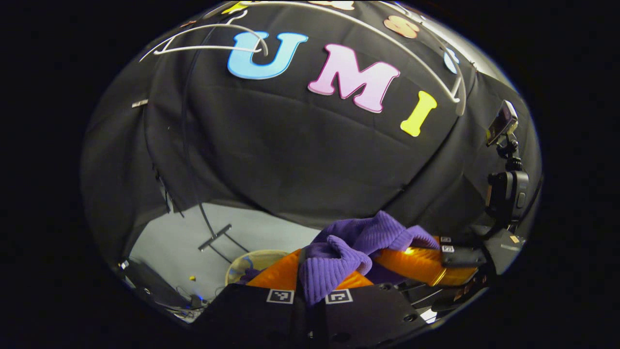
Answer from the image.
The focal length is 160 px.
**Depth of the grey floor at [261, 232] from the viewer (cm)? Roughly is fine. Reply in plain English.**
92 cm or so.

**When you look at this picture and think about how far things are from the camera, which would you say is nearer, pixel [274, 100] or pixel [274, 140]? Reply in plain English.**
I'd say pixel [274, 100].

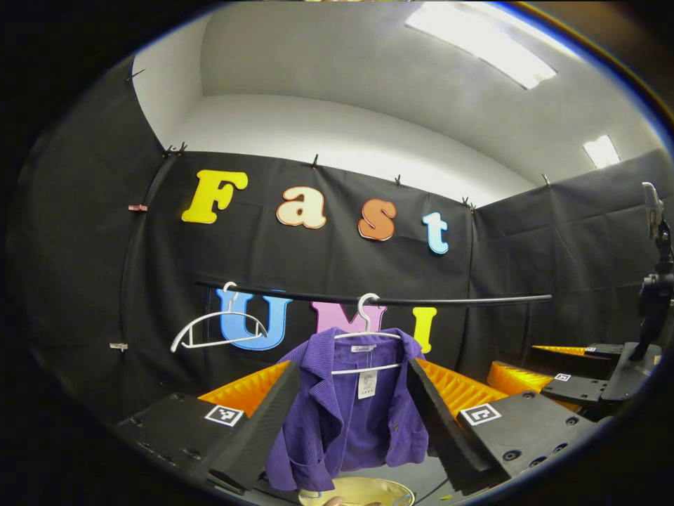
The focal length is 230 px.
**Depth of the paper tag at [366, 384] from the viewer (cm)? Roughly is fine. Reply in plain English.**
43 cm or so.

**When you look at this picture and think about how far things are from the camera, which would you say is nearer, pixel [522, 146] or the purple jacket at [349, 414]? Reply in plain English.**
I'd say the purple jacket at [349, 414].

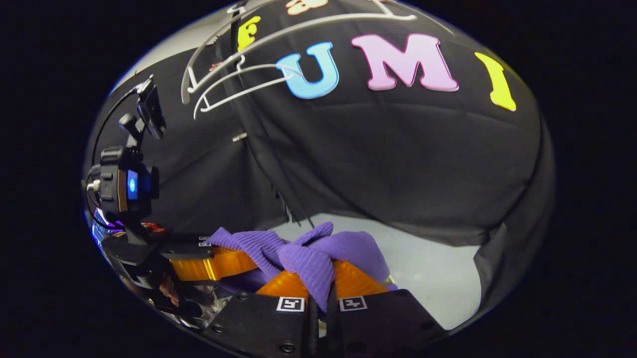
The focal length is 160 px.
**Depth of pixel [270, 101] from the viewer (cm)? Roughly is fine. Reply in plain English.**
76 cm or so.

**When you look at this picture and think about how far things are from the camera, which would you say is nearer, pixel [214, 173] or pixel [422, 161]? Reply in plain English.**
I'd say pixel [422, 161].

